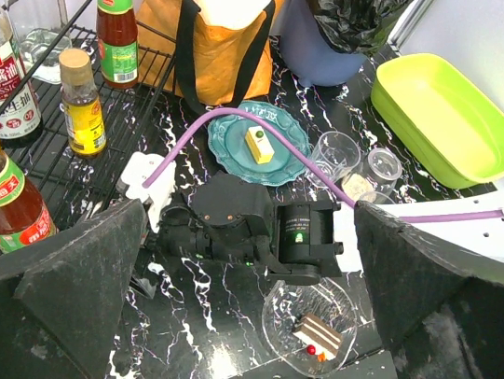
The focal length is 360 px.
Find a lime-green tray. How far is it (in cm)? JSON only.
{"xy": [456, 132], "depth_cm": 90.6}
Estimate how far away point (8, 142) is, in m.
0.431
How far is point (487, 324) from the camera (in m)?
0.066
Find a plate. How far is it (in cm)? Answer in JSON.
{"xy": [228, 146], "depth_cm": 70.7}
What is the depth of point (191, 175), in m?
0.658
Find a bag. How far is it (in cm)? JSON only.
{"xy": [218, 28], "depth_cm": 52.0}
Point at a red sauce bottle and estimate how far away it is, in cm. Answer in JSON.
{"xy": [6, 205], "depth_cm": 29.0}
